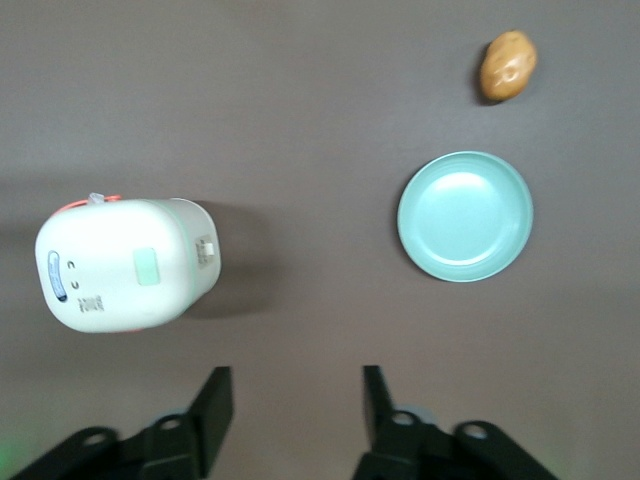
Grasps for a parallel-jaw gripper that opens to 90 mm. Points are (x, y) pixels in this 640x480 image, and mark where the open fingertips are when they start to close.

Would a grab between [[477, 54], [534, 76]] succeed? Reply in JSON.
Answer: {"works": true}

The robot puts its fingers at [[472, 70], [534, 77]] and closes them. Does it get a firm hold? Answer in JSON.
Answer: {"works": true}

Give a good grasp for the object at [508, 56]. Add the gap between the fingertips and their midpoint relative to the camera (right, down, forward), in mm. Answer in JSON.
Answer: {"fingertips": [[476, 59], [533, 78]], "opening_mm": 86, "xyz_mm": [259, -248, 550]}

